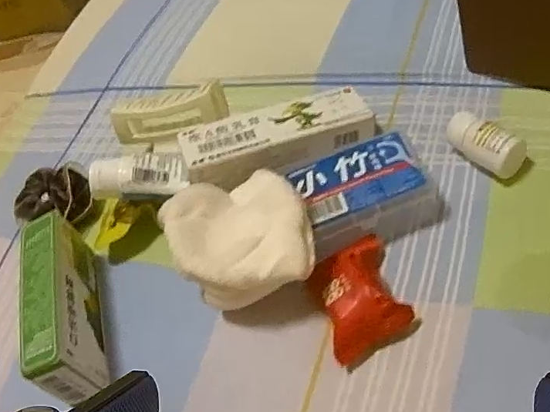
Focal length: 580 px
Input: For the white cloth near 242,243, is its width over 10 centimetres?
Output: no
Input: How far away does the white cloth near 242,243 sit from the point where this was shot? Reply in plain English.
Output: Maybe 30.6 centimetres.
